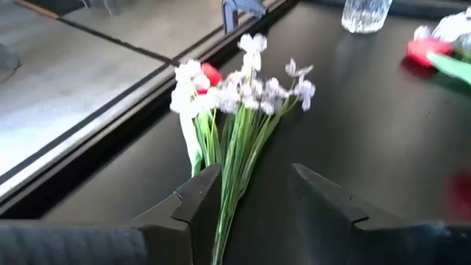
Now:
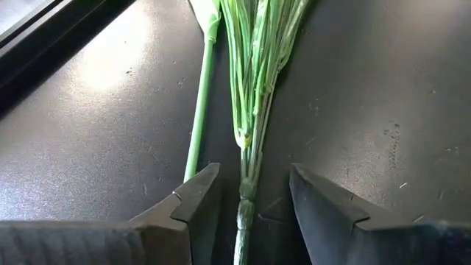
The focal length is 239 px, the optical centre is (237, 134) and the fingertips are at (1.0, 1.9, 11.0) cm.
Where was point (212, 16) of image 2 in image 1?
[197, 154]
